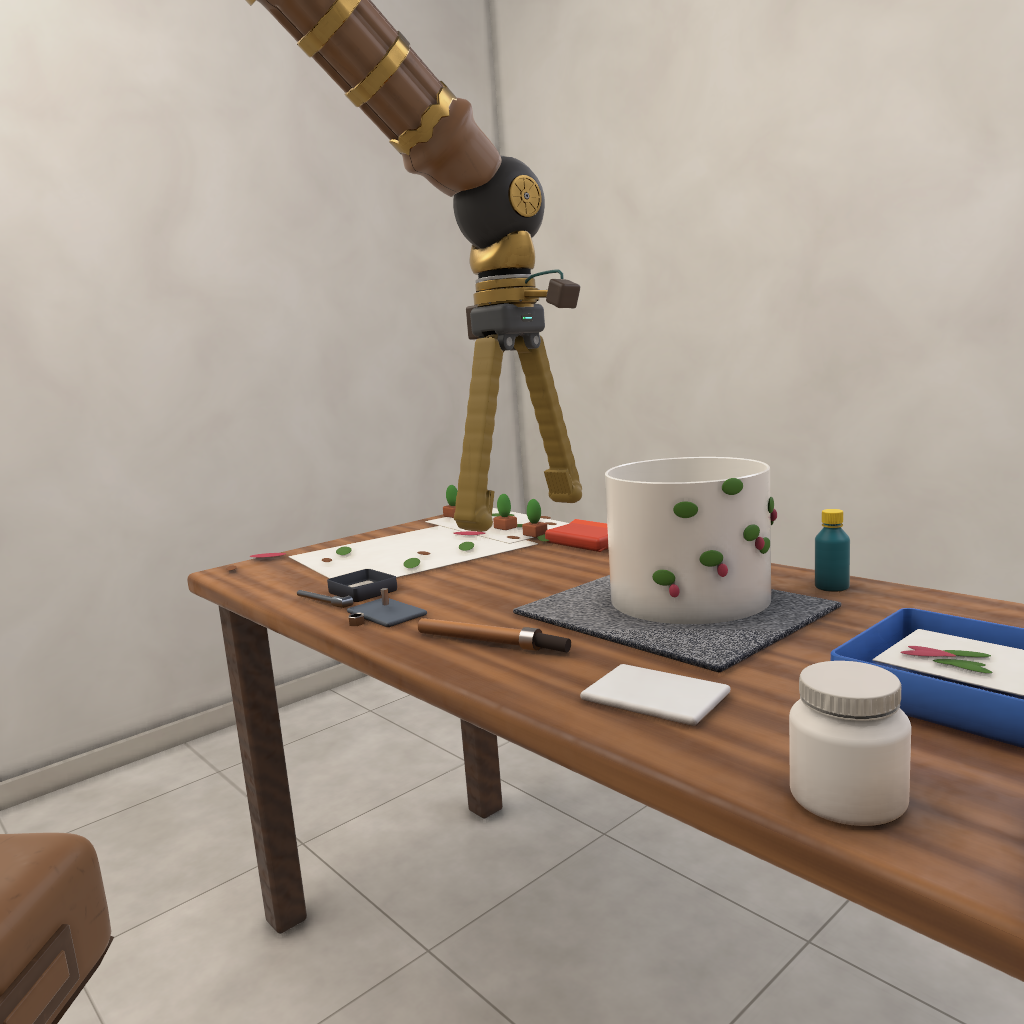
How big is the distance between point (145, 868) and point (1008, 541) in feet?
7.288

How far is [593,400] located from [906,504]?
1164 millimetres

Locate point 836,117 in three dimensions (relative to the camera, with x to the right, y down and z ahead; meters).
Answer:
(0.862, -1.049, 2.133)

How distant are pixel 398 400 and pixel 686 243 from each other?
1116mm

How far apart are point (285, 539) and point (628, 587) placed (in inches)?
72.24

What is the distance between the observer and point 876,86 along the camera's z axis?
2.046 meters

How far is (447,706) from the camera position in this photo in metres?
0.905

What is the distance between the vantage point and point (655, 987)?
139.6 cm

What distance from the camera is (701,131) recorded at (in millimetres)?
2434

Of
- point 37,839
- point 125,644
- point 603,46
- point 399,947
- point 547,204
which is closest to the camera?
point 37,839

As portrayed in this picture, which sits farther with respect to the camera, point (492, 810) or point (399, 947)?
point (492, 810)

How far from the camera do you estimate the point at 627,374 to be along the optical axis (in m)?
2.821

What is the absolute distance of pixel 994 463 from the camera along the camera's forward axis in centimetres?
200.5

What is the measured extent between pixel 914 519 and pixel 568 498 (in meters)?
1.604

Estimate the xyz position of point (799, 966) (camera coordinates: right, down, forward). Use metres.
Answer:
(0.508, 0.803, 1.419)

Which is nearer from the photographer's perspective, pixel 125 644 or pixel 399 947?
pixel 399 947

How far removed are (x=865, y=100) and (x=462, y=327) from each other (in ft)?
4.970

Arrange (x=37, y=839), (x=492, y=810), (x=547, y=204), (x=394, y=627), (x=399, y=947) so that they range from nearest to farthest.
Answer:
(x=37, y=839), (x=394, y=627), (x=399, y=947), (x=492, y=810), (x=547, y=204)

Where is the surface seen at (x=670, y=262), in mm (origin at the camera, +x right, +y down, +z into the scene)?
(514, -809, 2603)

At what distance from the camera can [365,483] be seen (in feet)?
9.292

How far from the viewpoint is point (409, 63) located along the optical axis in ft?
2.373

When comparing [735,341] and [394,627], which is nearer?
[394,627]

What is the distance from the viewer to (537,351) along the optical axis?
879 millimetres
